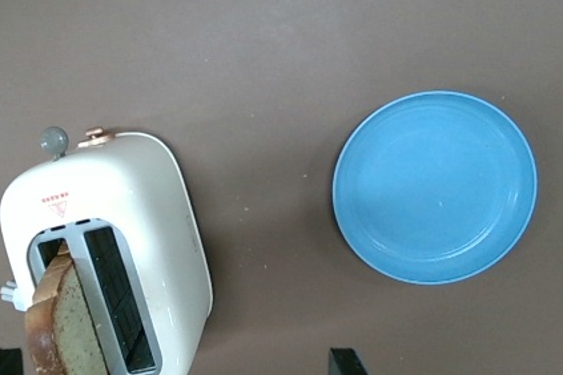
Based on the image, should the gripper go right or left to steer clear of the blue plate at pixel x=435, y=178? left
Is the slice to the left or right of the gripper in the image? left
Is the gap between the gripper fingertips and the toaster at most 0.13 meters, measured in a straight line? no
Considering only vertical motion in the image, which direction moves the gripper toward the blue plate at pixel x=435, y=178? up
